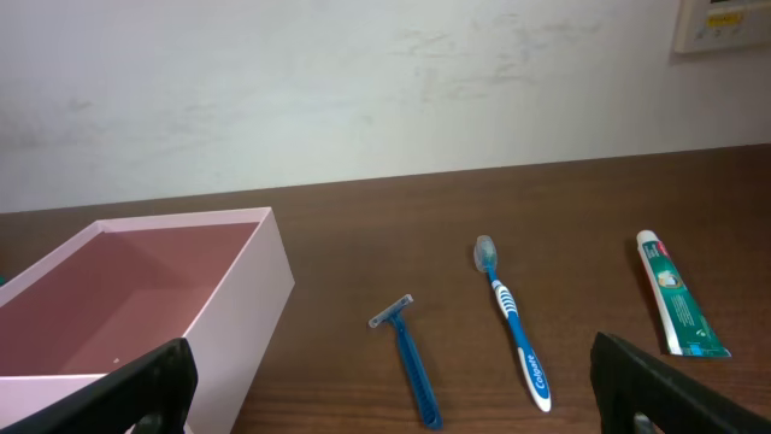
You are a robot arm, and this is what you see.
From the camera's view, which side of the toothbrush seen at column 486, row 257 should I push, right or left, to slide it toward the toothpaste tube seen at column 692, row 338?
Answer:
Left
With the origin at the blue razor seen at column 389, row 315 and x increasing to the right in the image, is the toothpaste tube seen at column 692, row 338's x coordinate positive or negative?
Answer:
Positive
